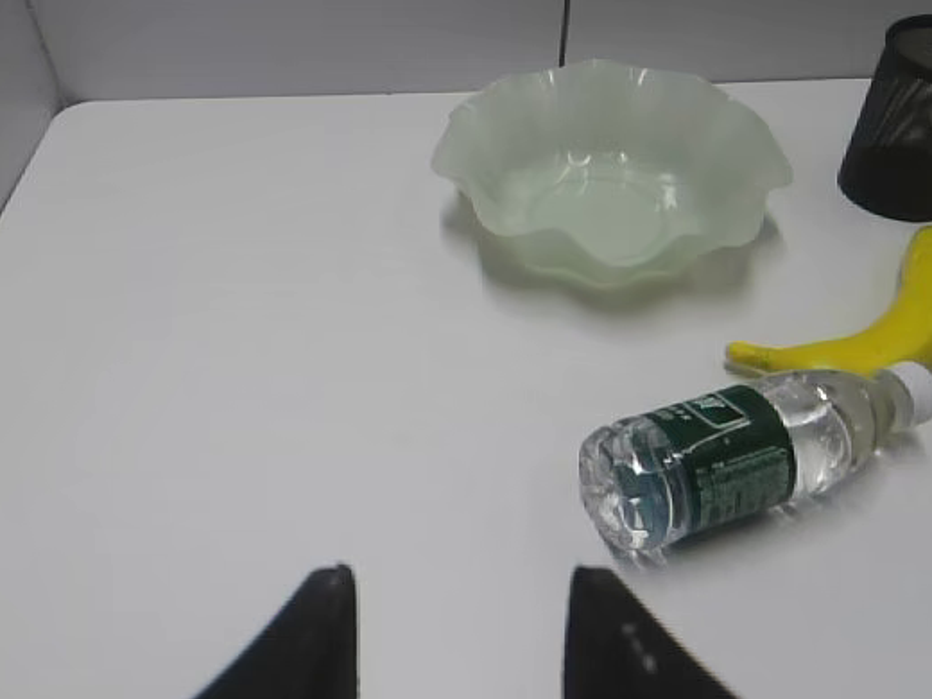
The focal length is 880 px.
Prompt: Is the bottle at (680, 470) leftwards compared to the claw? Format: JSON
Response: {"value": false}

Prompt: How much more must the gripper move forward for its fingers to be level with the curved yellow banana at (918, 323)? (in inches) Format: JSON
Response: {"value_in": 13.8}

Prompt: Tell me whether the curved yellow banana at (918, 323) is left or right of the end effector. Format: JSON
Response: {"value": "right"}

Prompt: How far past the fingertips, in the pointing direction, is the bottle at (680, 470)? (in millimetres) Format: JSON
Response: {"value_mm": 227}

